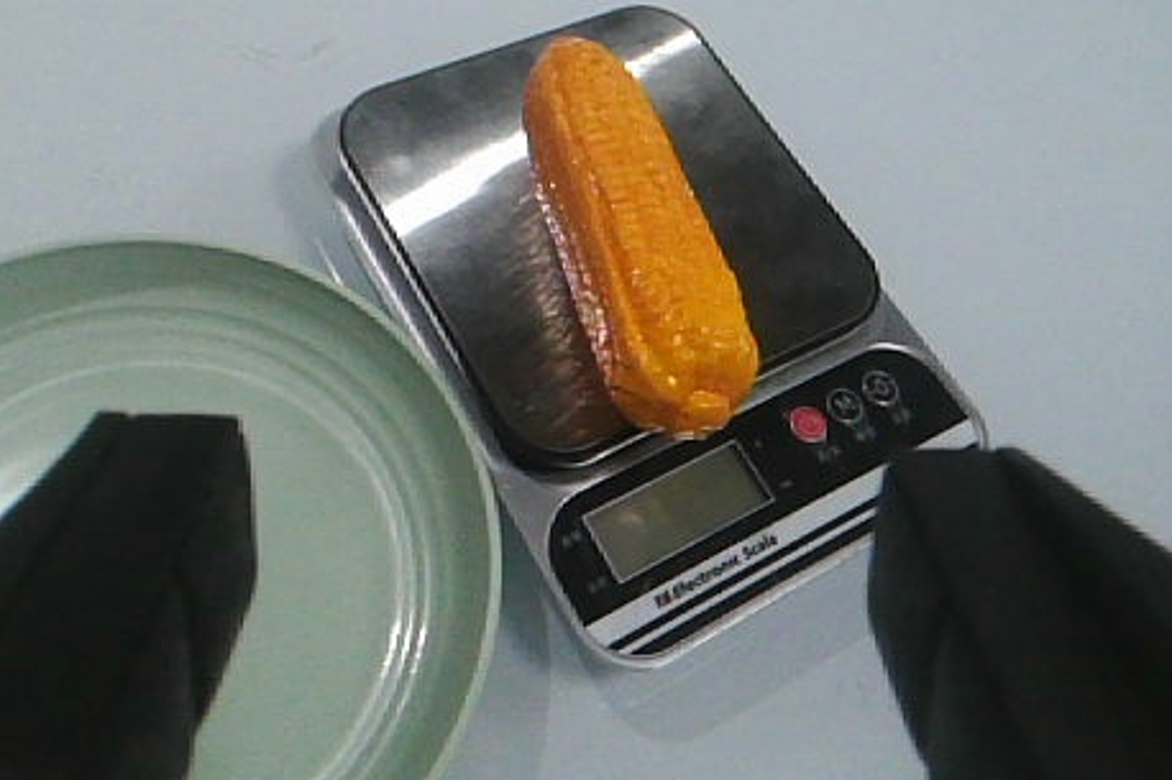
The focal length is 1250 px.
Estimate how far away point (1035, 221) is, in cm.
47.4
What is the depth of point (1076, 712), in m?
0.079
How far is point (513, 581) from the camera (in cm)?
36.4
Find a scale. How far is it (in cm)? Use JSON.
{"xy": [658, 535], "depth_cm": 35.3}
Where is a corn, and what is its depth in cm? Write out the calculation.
Location: (648, 272)
Endpoints: (562, 262), (701, 210)
Span in the image = √((701 − 562)² + (262 − 210)²) = 148 px
Physical span ≈ 4.3 cm
Distance from the camera = focal length × physical span / span in the image = 1250 × 4.3 / 148 = 36.3 cm
